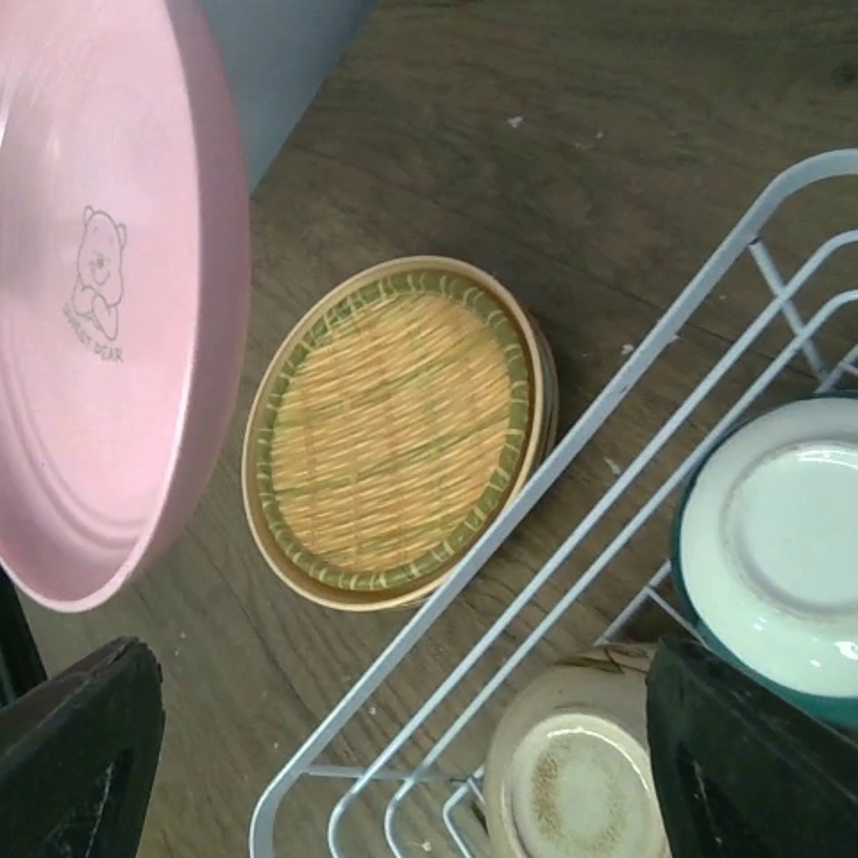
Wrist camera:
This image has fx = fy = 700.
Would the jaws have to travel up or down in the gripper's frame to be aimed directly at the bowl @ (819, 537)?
down
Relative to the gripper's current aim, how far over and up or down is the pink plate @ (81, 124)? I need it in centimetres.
10.0 left, 6.6 up
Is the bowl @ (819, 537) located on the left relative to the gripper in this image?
No
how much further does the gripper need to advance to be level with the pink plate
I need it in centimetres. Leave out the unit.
15.9
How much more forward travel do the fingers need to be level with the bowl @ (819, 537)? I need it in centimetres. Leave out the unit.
10.3
